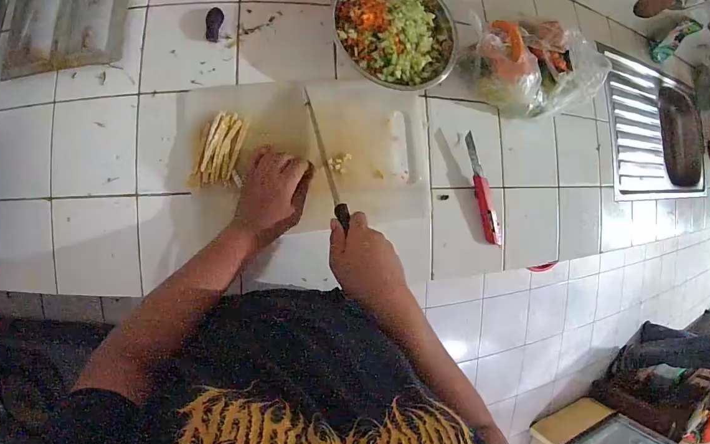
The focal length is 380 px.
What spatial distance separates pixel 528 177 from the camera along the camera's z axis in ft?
2.27

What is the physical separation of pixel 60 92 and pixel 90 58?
0.07 m

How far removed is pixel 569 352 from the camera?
6.641 ft

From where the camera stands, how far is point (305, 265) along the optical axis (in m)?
0.60

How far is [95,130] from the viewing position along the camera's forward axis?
473mm

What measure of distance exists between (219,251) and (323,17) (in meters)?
0.41

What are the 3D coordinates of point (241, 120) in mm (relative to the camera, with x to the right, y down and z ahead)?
(-165, -149, 529)

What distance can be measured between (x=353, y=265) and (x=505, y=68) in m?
0.40

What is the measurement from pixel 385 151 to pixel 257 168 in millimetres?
207

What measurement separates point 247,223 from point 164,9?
14.98 inches

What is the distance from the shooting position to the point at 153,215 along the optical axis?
50.1 centimetres

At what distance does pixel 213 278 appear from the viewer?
436 millimetres

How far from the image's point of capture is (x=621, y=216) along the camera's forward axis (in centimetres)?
80.1

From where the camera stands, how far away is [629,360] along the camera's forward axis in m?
2.29

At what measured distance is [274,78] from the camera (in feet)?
1.80

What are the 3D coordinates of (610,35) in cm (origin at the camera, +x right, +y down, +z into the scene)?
(70.8, -48.4, 77.3)

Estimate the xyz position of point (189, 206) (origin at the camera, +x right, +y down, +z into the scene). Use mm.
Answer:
(-236, -21, 511)
